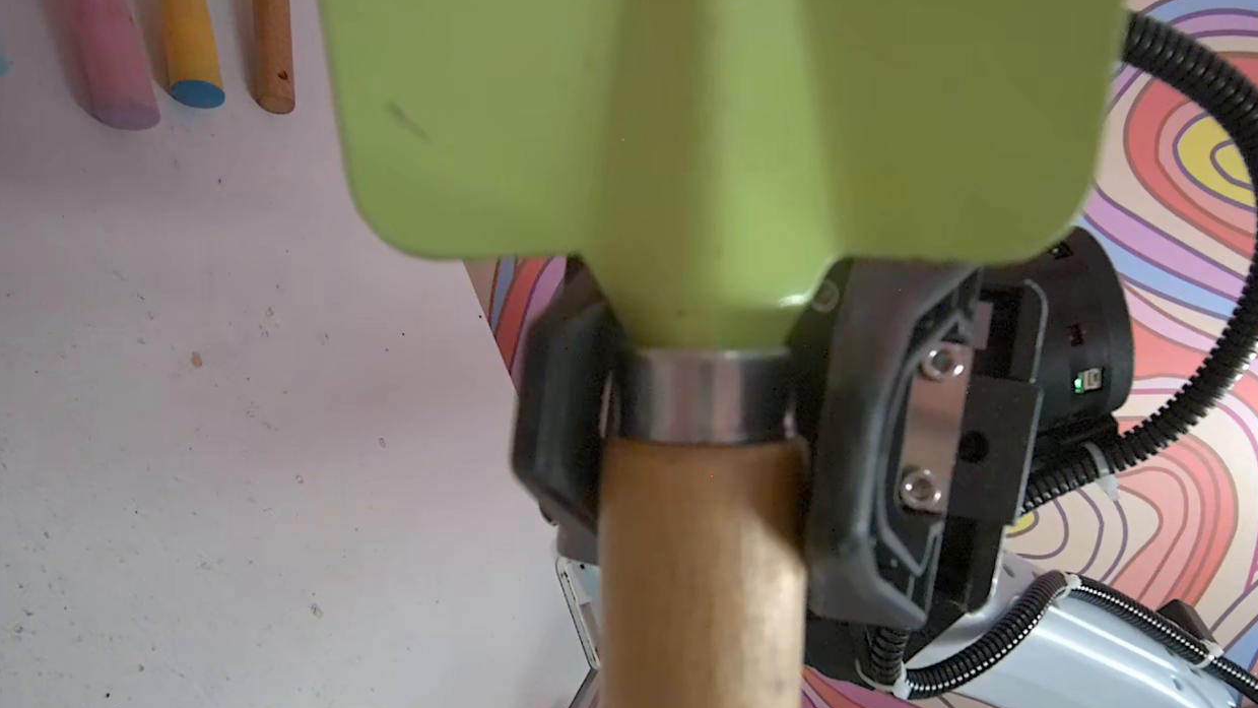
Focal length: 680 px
[request] Camera distance of the metal collar in inches?
[reply] Around 2.6 inches.
[request] Length of the metal collar in inches?
[reply] Around 0.7 inches.
[request] what is distance between the wooden handle at pixel (699, 642) and the metal collar at pixel (702, 398)
[inches]
[reply] Around 0.9 inches.
